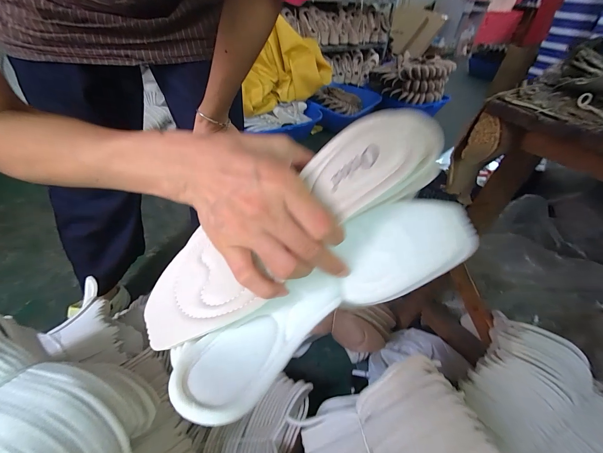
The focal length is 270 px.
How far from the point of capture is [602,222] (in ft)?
2.499

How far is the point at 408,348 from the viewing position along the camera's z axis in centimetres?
70.9

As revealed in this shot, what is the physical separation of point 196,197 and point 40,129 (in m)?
0.139

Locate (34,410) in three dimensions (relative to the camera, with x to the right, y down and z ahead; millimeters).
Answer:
(-268, 185, 268)

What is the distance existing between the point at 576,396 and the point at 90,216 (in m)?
0.960

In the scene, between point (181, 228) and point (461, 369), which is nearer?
point (461, 369)

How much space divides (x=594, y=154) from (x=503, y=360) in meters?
0.325

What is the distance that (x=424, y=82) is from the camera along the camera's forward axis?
6.178ft

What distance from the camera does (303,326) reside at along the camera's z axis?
0.199 m

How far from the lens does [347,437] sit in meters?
0.370

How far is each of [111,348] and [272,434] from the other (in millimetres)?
322

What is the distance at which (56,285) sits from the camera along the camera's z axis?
0.851 metres

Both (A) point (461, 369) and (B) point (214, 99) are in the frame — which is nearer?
(B) point (214, 99)

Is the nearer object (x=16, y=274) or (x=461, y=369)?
(x=461, y=369)

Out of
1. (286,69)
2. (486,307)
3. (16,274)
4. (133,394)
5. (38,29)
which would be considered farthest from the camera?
(286,69)

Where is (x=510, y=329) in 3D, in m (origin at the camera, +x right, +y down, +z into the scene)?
(0.331, 0.162, 0.424)

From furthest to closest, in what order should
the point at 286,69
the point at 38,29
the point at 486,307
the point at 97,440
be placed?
the point at 286,69 > the point at 486,307 > the point at 38,29 > the point at 97,440

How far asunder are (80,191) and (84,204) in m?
0.030

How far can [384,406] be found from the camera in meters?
0.362

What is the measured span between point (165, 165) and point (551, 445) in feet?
1.966

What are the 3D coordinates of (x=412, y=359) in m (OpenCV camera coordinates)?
(0.163, 0.194, 0.393)

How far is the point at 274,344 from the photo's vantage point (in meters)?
0.186

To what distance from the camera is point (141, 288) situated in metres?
0.910
